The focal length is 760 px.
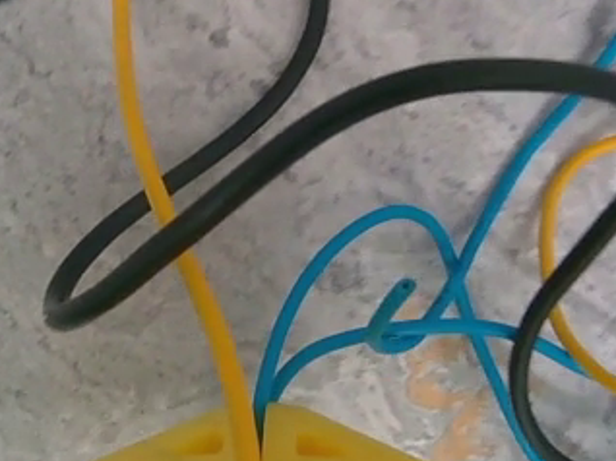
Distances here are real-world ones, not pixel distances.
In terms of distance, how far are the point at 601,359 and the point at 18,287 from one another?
0.086 meters

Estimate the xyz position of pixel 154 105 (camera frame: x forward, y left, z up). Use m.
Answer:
(0.095, 0.020, 0.016)

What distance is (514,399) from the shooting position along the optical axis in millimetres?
105

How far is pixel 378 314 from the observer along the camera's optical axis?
0.108m

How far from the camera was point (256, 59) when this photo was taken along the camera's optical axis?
0.097 m

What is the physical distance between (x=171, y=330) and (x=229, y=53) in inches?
1.48

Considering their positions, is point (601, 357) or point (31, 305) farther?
point (601, 357)

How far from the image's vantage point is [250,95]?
98 millimetres

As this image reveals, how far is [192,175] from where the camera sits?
0.320ft

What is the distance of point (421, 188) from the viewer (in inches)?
4.21

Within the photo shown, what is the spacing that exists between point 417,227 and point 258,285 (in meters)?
0.024

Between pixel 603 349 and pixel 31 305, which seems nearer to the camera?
pixel 31 305

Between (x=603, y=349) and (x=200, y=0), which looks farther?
(x=603, y=349)

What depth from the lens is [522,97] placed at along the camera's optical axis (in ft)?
0.353

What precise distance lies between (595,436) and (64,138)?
0.092m

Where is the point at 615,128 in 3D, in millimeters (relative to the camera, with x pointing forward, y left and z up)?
(112, -44, 15)

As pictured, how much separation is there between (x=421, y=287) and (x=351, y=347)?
0.013m

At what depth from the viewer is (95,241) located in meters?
0.095

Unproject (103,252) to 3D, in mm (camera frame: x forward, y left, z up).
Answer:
(97, 27, -3)

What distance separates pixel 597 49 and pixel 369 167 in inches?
1.46

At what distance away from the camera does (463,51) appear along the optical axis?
0.104 metres
